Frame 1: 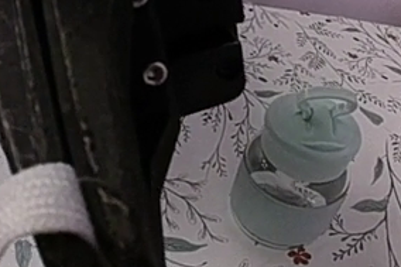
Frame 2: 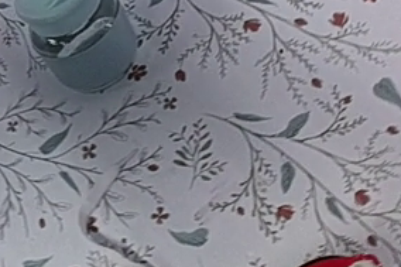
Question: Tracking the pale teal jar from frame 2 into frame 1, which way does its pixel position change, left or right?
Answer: Right.

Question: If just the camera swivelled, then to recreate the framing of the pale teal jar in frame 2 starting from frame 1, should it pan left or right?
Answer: Right.

